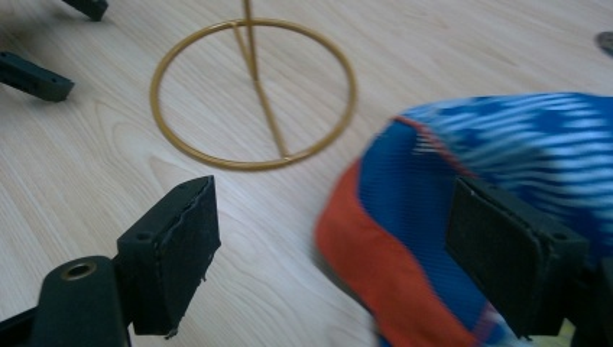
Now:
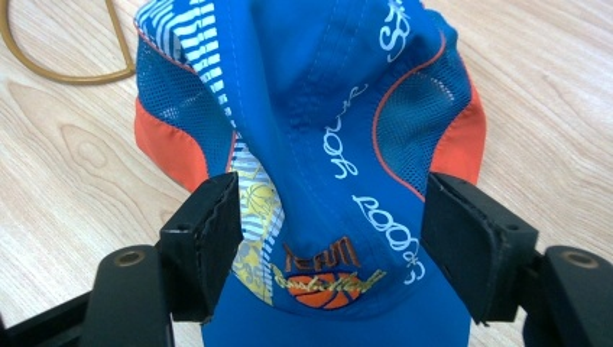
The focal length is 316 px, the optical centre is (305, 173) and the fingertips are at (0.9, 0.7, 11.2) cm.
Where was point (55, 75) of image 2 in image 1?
[203, 156]
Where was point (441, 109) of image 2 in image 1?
out of view
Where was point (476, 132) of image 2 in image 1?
out of view
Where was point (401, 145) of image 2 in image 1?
out of view
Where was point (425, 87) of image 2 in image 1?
out of view
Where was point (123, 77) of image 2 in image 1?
[276, 166]
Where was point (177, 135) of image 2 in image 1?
[386, 241]
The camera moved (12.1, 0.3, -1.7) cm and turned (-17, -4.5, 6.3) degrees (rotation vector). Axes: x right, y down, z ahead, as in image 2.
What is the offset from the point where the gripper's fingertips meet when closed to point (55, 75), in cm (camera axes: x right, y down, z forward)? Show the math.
Same point in image 1: (203, 156)
Lens distortion: small
With the camera's turn undone = (203, 156) rotated by (17, 4.5, -6.3) degrees = (218, 70)
Shift in x = 218 - 55 = 163 px
Pixels from centre = 218 - 305 = -87 px
Depth = (focal length * move right - pixels from centre * move ahead) / shift = (316 * 12.1 - (-87) * (-1.7)) / 163 = (3823.6 - 147.9) / 163 = 3675.7 / 163 = 22.6 cm
Right of the camera ~ -18.2 cm
Down from the camera ~ -7.0 cm
From the fingertips = (right, down, depth) - fingertips = (-18.2, -7.0, 22.6) - (0.9, 0.7, 11.2) = (-19.1, -7.7, 11.4) cm
Between the fingers? no
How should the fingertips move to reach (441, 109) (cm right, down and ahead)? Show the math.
Same point in image 1: out of view, so can't triangulate
Depth ~ 16.1 cm
Right of the camera = (x - centre x) * depth / focal length = (441 - 305) * 16.1 / 316 = 6.9 cm
Down from the camera = (y - centre y) * depth / focal length = (109 - 173) * 16.1 / 316 = -3.3 cm
From the fingertips = (right, down, depth) - fingertips = (6.9, -3.3, 16.1) - (0.9, 0.7, 11.2) = (6.0, -4.0, 4.9) cm
Between the fingers? no
